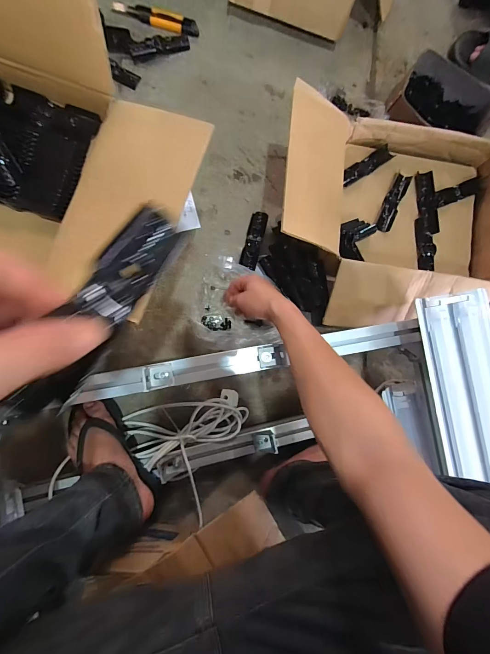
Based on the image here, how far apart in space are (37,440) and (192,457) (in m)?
0.296

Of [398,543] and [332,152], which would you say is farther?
[332,152]

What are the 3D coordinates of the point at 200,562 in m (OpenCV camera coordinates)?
(-0.071, 0.371, 0.488)

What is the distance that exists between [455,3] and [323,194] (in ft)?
2.478

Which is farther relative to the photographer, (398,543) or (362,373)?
(362,373)

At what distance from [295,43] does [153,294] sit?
676 millimetres

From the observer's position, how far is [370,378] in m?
0.680

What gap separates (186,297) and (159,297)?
0.185 feet

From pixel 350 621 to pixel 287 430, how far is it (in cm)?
33.1

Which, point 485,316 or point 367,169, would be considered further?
point 367,169

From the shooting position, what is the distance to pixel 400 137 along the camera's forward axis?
2.051ft

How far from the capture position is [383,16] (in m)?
0.719

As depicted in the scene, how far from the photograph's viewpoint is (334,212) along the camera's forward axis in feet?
1.822

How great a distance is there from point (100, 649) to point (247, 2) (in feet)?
3.587

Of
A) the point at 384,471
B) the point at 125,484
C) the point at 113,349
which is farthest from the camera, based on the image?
the point at 113,349

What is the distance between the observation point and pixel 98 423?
565mm

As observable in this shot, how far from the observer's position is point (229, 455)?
1.957 ft

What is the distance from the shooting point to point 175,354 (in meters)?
0.645

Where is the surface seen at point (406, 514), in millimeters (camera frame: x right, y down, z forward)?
(125, 145, 240)

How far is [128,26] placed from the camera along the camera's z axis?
2.177 ft

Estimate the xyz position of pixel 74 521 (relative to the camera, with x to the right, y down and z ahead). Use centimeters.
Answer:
(-19.9, 22.6, 36.1)

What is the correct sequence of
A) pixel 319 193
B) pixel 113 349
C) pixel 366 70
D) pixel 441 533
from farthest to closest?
pixel 366 70, pixel 113 349, pixel 319 193, pixel 441 533

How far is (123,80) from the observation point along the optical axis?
673 millimetres
